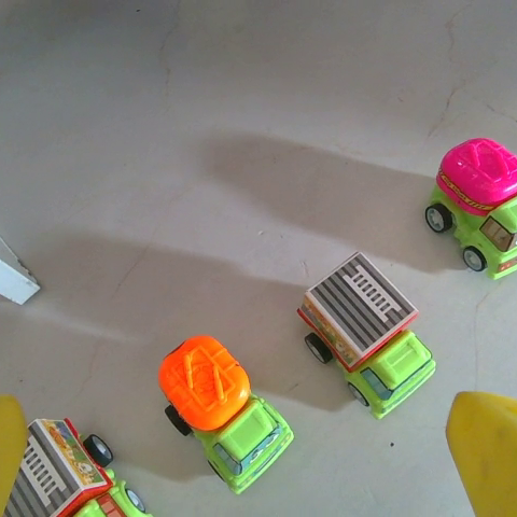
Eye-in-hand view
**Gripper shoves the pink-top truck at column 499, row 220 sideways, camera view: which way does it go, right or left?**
right

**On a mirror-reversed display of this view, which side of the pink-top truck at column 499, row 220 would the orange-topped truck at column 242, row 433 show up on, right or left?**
right

